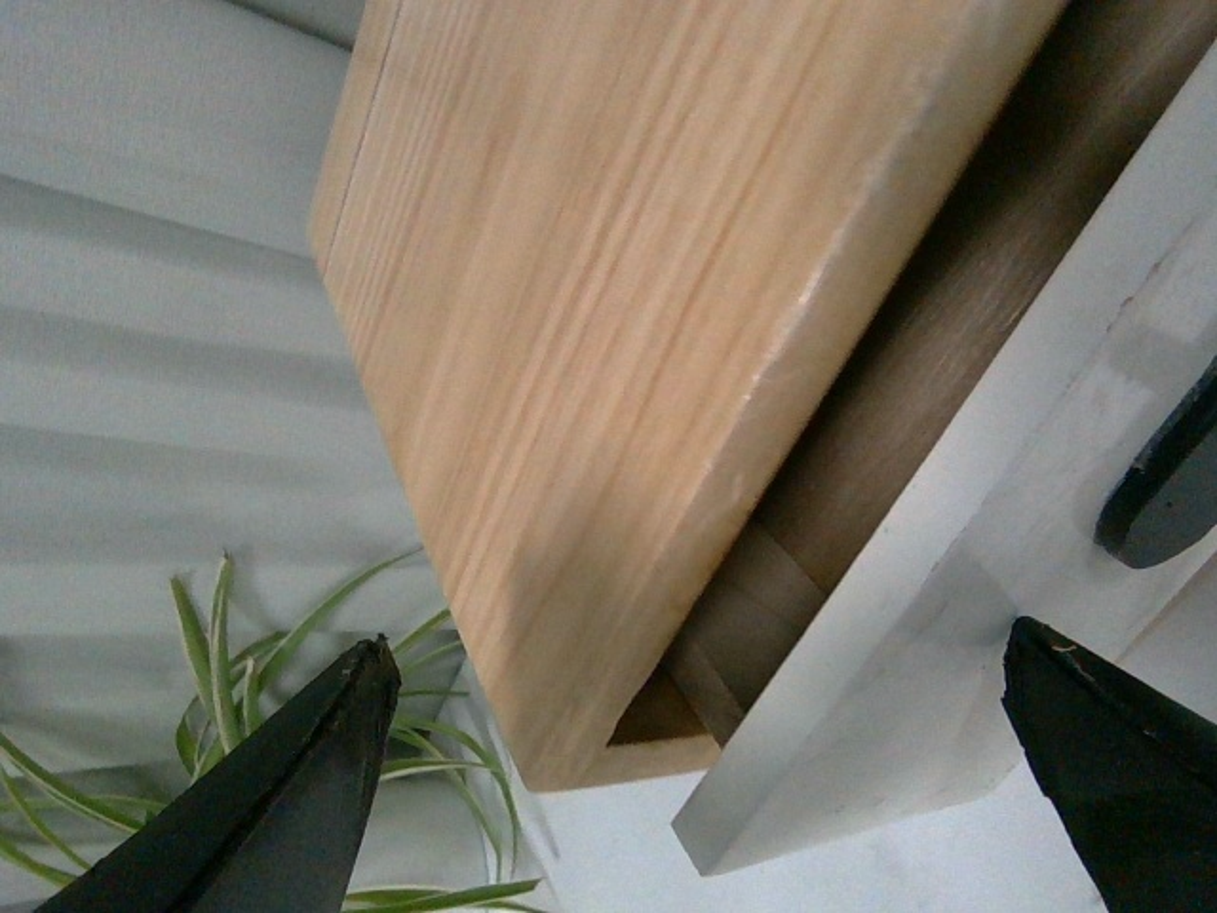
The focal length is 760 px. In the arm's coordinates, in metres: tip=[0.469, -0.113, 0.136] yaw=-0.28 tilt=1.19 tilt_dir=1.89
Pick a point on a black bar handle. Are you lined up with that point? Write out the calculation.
Black bar handle: pixel (1164, 485)
Going straight down, the gripper lands at: (675, 626)
Gap right in the picture ≈ 0.048 m
Gap up in the picture ≈ 0.016 m
Picture right, in the arm's axes = (cos(yaw), sin(yaw)) = (cos(-0.28), sin(-0.28)) = (0.961, -0.276)
Picture up, in the arm's axes = (-sin(yaw), cos(yaw)) = (0.276, 0.961)
Move = gap right × picture right + gap up × picture up = 0.048 × (0.961, -0.276) + 0.016 × (0.276, 0.961) = (0.051, 0.002) m
Goal = tip + move = (0.469, -0.113) + (0.051, 0.002) = (0.520, -0.111) m
Distance to move = √(0.051² + 0.002²) = 0.051 m
Lined up (within 0.02 m)? 0.051 ≥ 0.02, so no
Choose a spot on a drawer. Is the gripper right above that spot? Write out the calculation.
Drawer: pixel (913, 630)
Going straight down, the gripper lands at: (675, 626)
Gap right in the picture ≈ 0.027 m
Gap up in the picture ≈ -0.001 m
Picture right, in the arm's axes = (cos(yaw), sin(yaw)) = (cos(-0.28), sin(-0.28)) = (0.961, -0.276)
Picture up, in the arm's axes = (-sin(yaw), cos(yaw)) = (0.276, 0.961)
Move = gap right × picture right + gap up × picture up = 0.027 × (0.961, -0.276) + (-0.001) × (0.276, 0.961) = (0.026, -0.008) m
Goal = tip + move = (0.469, -0.113) + (0.026, -0.008) = (0.495, -0.121) m
Distance to move = √(0.026² + (-0.008)²) = 0.027 m
Lined up (within 0.02 m)? 0.027 ≥ 0.02, so no
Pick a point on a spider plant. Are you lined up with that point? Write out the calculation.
Spider plant: pixel (250, 666)
Going straight down, the gripper lands at: (675, 626)
Gap right in the picture ≈ -0.432 m
Gap up in the picture ≈ 0.023 m (as if seen from straight overhead; perspective puts the point's pixel below the landing spot)
Picture right, in the arm's axes = (cos(yaw), sin(yaw)) = (cos(-0.28), sin(-0.28)) = (0.961, -0.276)
Picture up, in the arm's axes = (-sin(yaw), cos(yaw)) = (0.276, 0.961)
Move = gap right × picture right + gap up × picture up = -0.432 × (0.961, -0.276) + 0.023 × (0.276, 0.961) = (-0.409, 0.141) m
Goal = tip + move = (0.469, -0.113) + (-0.409, 0.141) = (0.060, 0.028) m
Distance to move = √((-0.409)² + 0.141²) = 0.433 m
Lined up (within 0.02 m)? 0.433 ≥ 0.02, so no
